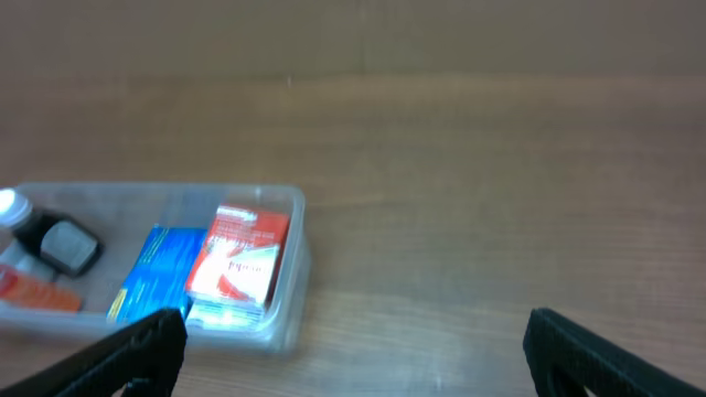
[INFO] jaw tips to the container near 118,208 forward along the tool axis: 27.1 cm.
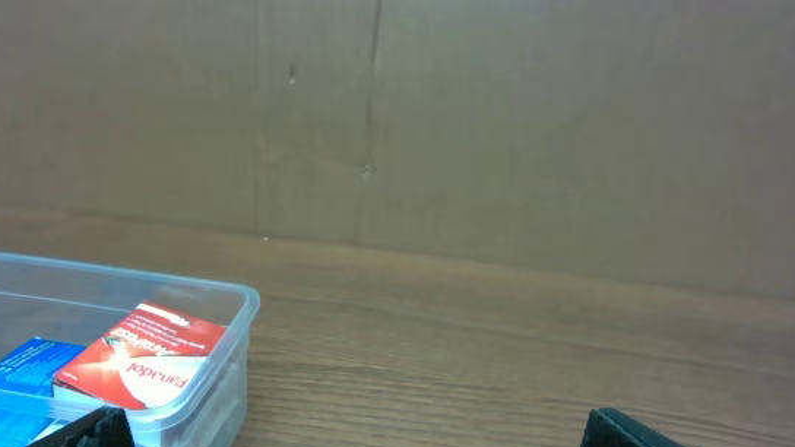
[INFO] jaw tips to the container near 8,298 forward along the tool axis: 24.9 cm.
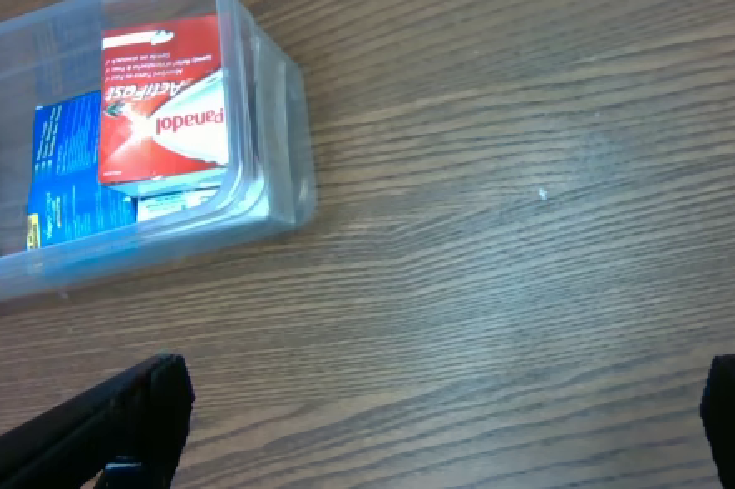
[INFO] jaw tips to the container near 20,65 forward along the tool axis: 24.3 cm.
